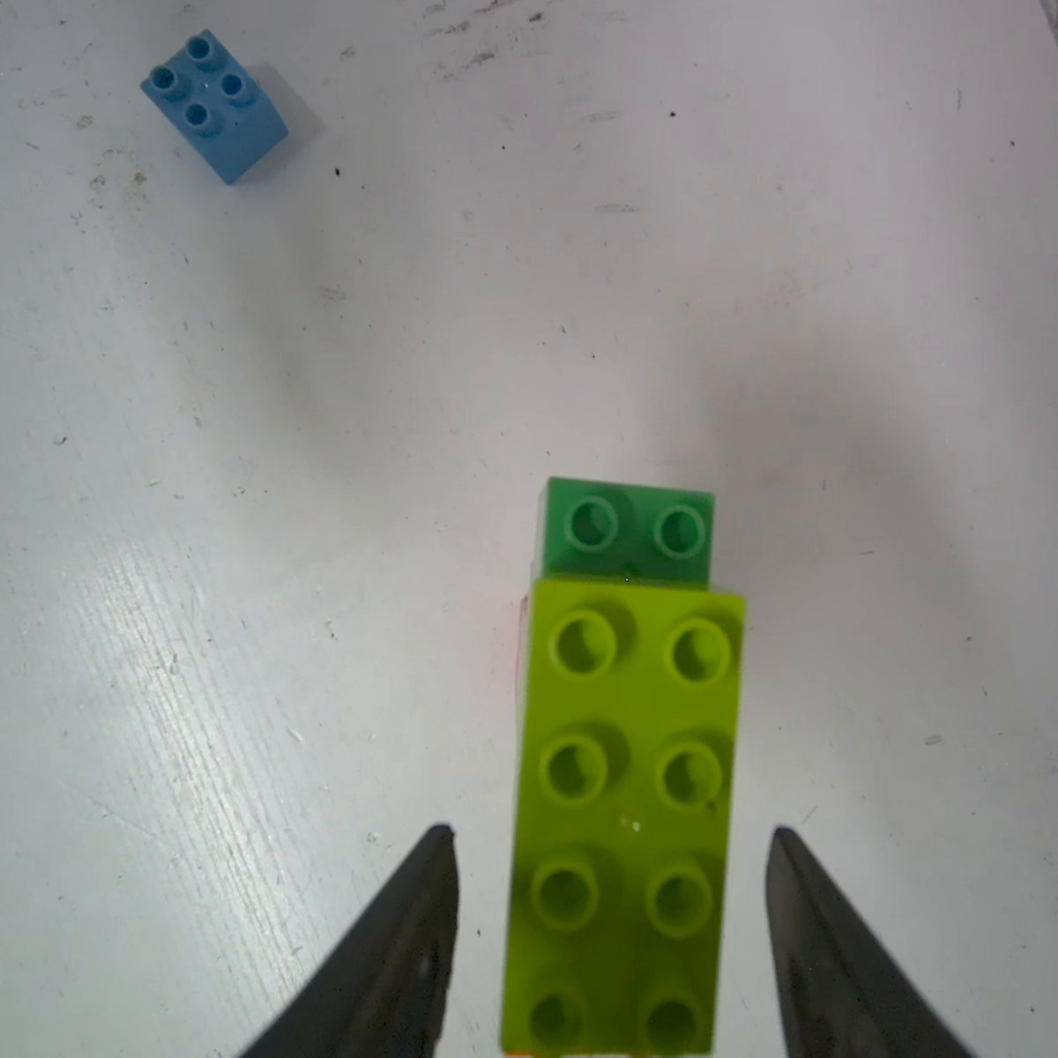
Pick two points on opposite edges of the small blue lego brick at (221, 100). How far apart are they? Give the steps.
True span ≈ 3.2 cm
Edges: (182, 136), (251, 75)
Span in the image = √((251 − 182)² + (136 − 75)²) = 92 px
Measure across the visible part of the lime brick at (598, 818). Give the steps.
True span ≈ 3.1 cm
Edges: (517, 813), (728, 827)
Span in the image = √((728 − 517)² + (827 − 813)²) = 211 px
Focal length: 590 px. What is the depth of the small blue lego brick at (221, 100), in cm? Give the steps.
Distance = focal length × true span ÷ span in the image = 590 × 3.2 ÷ 92 = 20.5 cm
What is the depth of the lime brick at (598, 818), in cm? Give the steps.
Distance = focal length × true span ÷ span in the image = 590 × 3.1 ÷ 211 = 8.7 cm
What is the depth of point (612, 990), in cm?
8.5
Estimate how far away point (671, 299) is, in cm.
25.4
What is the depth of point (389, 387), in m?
0.238
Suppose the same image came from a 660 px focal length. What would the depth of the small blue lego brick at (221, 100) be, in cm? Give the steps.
Distance = focal length × true span ÷ span in the image = 660 × 3.2 ÷ 92 = 23.0 cm
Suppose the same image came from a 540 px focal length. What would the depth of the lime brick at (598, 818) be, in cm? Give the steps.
Distance = focal length × true span ÷ span in the image = 540 × 3.1 ÷ 211 = 7.9 cm
